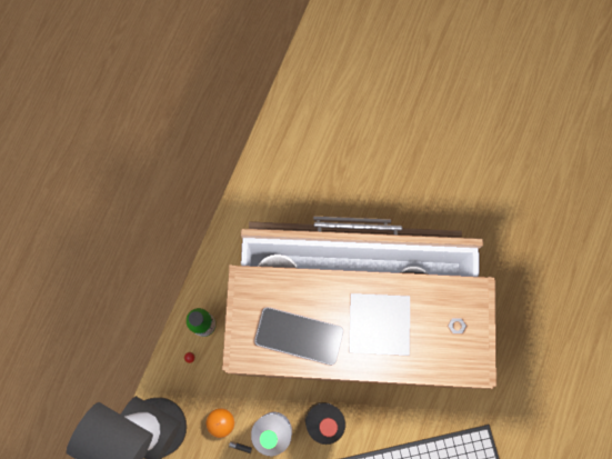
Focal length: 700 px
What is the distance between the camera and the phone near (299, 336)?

4.0 ft.

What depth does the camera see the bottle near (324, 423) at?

4.0 ft.

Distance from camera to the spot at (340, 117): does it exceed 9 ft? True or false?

False.

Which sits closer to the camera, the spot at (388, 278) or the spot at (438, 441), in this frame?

The spot at (388, 278).

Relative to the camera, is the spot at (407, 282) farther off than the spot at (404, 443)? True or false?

False.

